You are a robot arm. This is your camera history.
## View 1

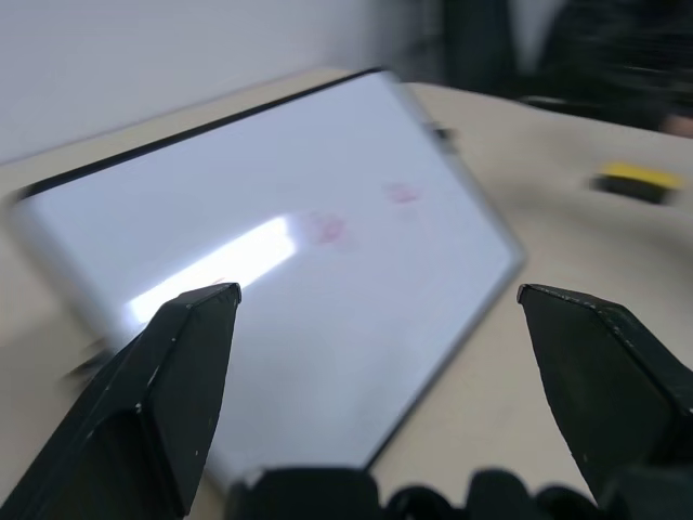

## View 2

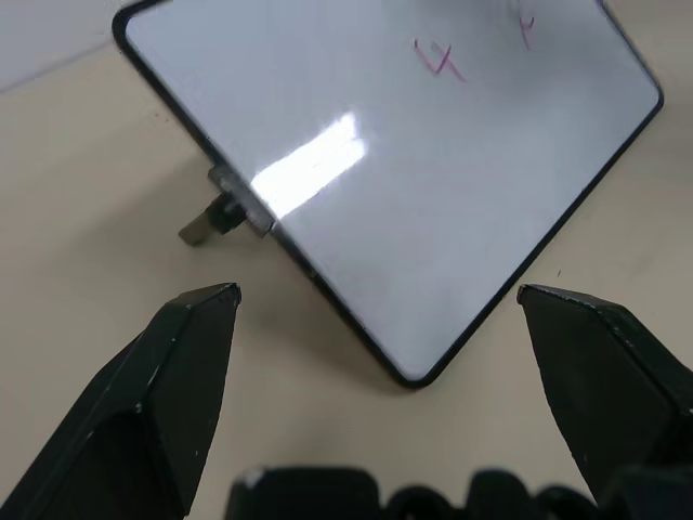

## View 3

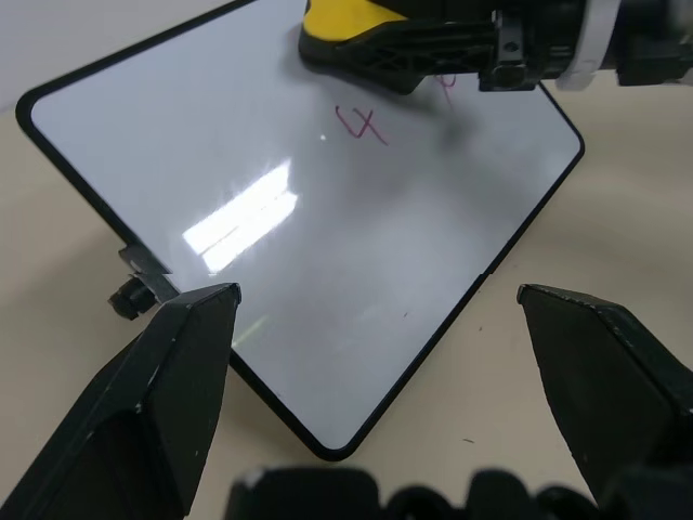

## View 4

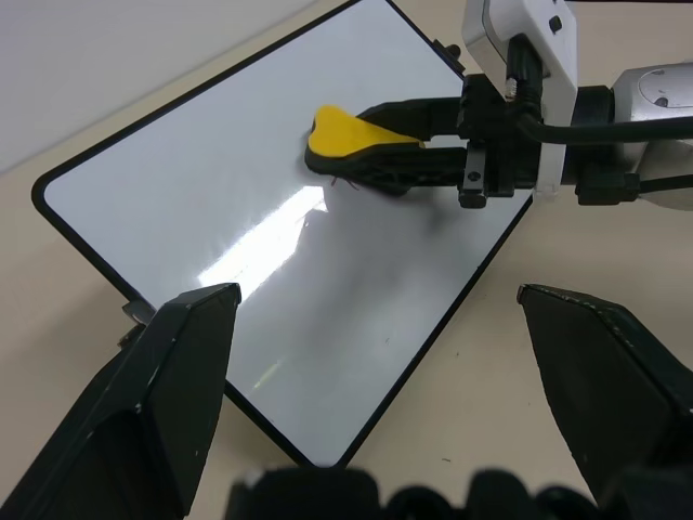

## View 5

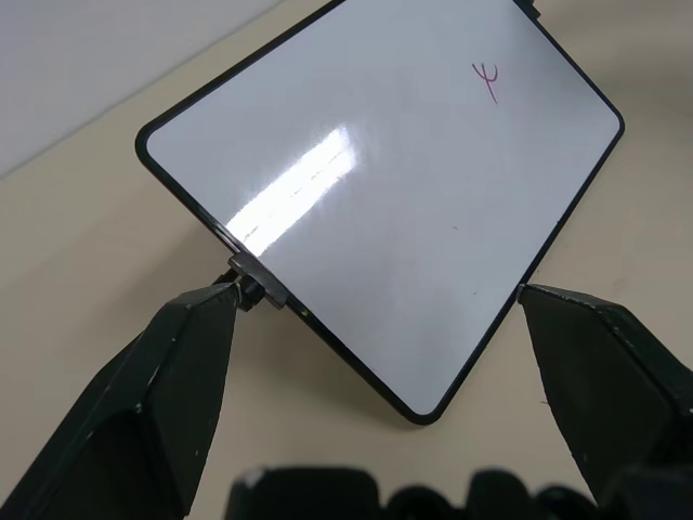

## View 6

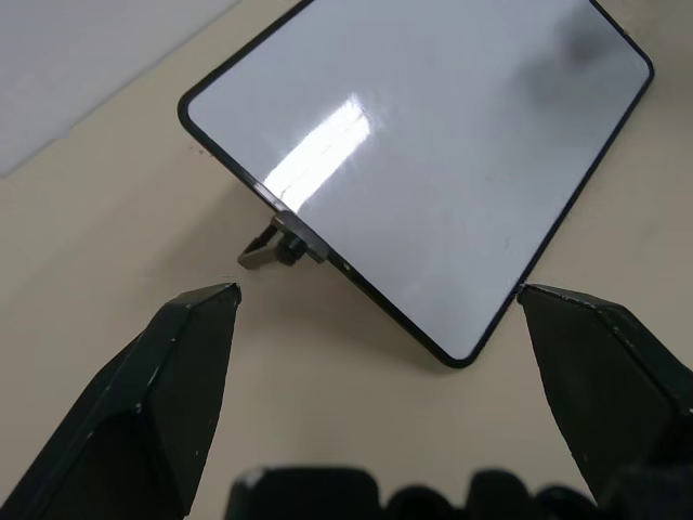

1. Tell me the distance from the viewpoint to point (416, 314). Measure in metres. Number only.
0.21
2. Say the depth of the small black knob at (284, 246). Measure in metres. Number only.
0.20
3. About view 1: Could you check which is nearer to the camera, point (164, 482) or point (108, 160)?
point (164, 482)
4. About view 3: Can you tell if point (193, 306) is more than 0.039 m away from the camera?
yes
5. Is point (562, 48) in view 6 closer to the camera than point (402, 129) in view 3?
no
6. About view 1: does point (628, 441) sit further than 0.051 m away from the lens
yes
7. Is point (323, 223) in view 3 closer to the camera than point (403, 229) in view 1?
yes
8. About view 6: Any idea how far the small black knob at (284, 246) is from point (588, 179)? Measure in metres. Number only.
0.20
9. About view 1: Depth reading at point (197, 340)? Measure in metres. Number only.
0.08
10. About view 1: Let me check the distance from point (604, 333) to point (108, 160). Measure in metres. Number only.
0.21
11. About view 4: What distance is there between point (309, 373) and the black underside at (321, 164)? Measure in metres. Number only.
0.11
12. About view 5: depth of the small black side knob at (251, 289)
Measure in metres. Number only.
0.16
